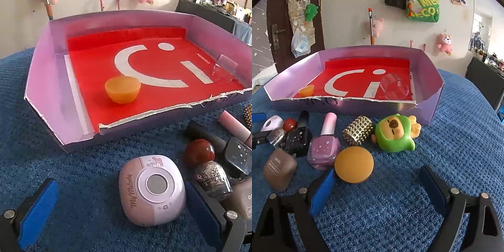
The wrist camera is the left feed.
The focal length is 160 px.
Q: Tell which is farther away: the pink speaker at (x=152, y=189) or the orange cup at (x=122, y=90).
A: The orange cup.
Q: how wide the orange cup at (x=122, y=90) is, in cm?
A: Roughly 3.6 cm.
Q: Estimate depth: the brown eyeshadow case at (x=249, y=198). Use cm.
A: Roughly 9.1 cm.
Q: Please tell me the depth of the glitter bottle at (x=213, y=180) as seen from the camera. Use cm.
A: Roughly 9.8 cm.
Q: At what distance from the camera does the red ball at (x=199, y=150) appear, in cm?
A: Roughly 11.6 cm.
